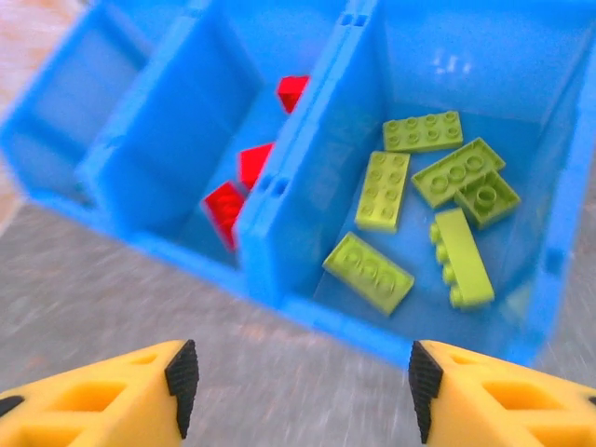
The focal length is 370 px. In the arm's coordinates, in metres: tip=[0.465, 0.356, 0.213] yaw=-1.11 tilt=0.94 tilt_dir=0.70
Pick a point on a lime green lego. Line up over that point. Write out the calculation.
Lime green lego: pixel (355, 261)
Spot straight below the gripper: (386, 380)
Gap right in the picture ~ -0.014 m
Gap up in the picture ~ 0.086 m
Picture right, in the arm's axes = (cos(yaw), sin(yaw)) = (cos(-1.11), sin(-1.11)) = (0.445, -0.896)
Picture up, in the arm's axes = (-sin(yaw), cos(yaw)) = (0.896, 0.445)
Move = gap right * picture right + gap up * picture up = -0.014 * (0.445, -0.896) + 0.086 * (0.896, 0.445) = (0.071, 0.051) m
Goal = tip + move = (0.465, 0.356) + (0.071, 0.051) = (0.536, 0.407) m
Length of the move = sqrt(0.071**2 + 0.051**2) = 0.087 m
Lined up to begin with (within 0.02 m)? 0.087 >= 0.02, so no
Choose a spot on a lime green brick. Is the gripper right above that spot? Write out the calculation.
Lime green brick: pixel (464, 272)
Spot straight below the gripper: (386, 380)
Gap right in the picture ~ 0.061 m
Gap up in the picture ~ 0.064 m
Picture right, in the arm's axes = (cos(yaw), sin(yaw)) = (cos(-1.11), sin(-1.11)) = (0.445, -0.896)
Picture up, in the arm's axes = (-sin(yaw), cos(yaw)) = (0.896, 0.445)
Move = gap right * picture right + gap up * picture up = 0.061 * (0.445, -0.896) + 0.064 * (0.896, 0.445) = (0.084, -0.026) m
Goal = tip + move = (0.465, 0.356) + (0.084, -0.026) = (0.549, 0.330) m
Length of the move = sqrt(0.084**2 + (-0.026)**2) = 0.088 m
Lined up (within 0.02 m)? 0.088 >= 0.02, so no
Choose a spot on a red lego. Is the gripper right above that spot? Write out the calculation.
Red lego: pixel (292, 86)
Spot straight below the gripper: (386, 380)
Gap right in the picture ~ -0.059 m
Gap up in the picture ~ 0.261 m
Picture right, in the arm's axes = (cos(yaw), sin(yaw)) = (cos(-1.11), sin(-1.11)) = (0.445, -0.896)
Picture up, in the arm's axes = (-sin(yaw), cos(yaw)) = (0.896, 0.445)
Move = gap right * picture right + gap up * picture up = -0.059 * (0.445, -0.896) + 0.261 * (0.896, 0.445) = (0.208, 0.169) m
Goal = tip + move = (0.465, 0.356) + (0.208, 0.169) = (0.673, 0.525) m
Length of the move = sqrt(0.208**2 + 0.169**2) = 0.268 m
Lined up (within 0.02 m)? 0.268 >= 0.02, so no
